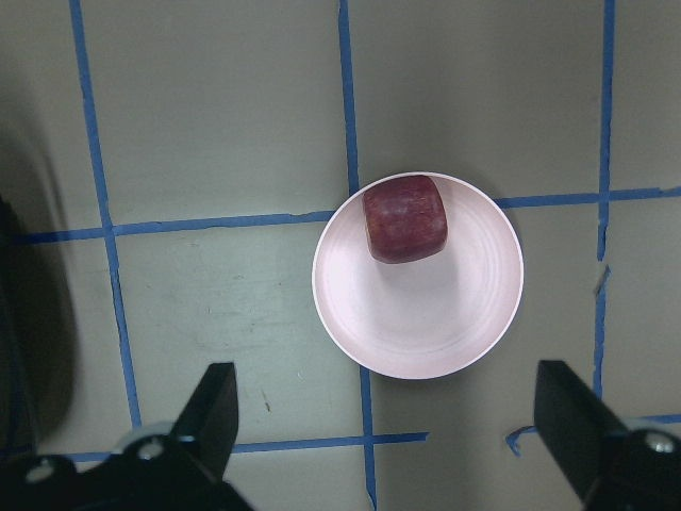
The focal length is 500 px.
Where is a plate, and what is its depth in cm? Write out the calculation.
Pixel: (417, 319)
Edges: (312, 275), (522, 275)
Size in pixels = 522 - 312 = 210 px
True size: about 19.7 cm
Distance = focal length * true size / size in pixels = 500 * 19.7 / 210 = 46.9 cm
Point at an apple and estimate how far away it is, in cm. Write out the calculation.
Pixel: (405, 217)
Edges: (396, 177), (413, 260)
Size in pixels = sqrt((413 - 396)^2 + (260 - 177)^2) = 85 px
True size: about 7.0 cm
Distance = focal length * true size / size in pixels = 500 * 7.0 / 85 = 41.2 cm
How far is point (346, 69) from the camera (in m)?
0.45
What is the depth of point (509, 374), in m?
0.51
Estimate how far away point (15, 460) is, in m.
0.50
